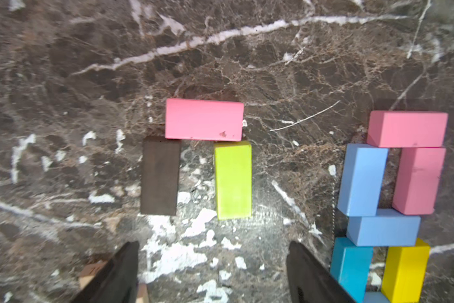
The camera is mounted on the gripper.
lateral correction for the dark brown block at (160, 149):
Left by 1.6 inches.
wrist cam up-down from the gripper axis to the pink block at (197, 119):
Up by 0.7 inches.
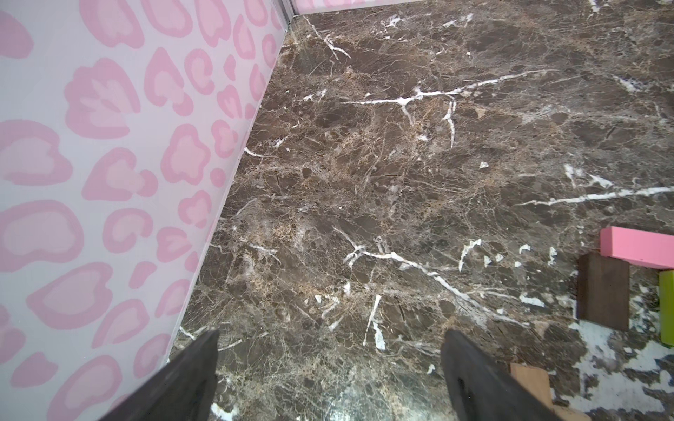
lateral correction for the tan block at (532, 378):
Right by 7.3 inches.
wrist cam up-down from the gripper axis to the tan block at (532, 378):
Down by 5.4 inches.
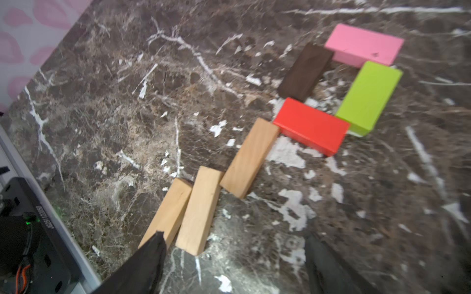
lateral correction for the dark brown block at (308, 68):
Right by 2.9 inches.
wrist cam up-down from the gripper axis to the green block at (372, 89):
Up by 2.6 inches.
